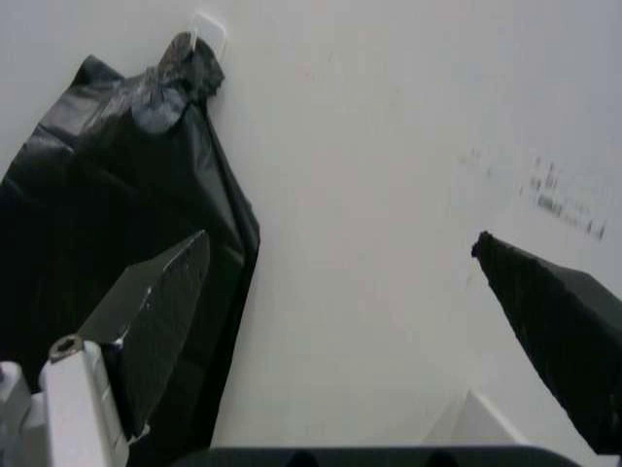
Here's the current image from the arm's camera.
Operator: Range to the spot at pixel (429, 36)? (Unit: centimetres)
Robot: 43.8 centimetres
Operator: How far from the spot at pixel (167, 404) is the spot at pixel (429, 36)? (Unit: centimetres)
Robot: 51.7 centimetres
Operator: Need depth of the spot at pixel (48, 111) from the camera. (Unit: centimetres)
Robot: 43.0 centimetres
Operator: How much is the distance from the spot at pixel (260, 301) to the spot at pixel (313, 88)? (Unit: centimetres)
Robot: 23.6 centimetres
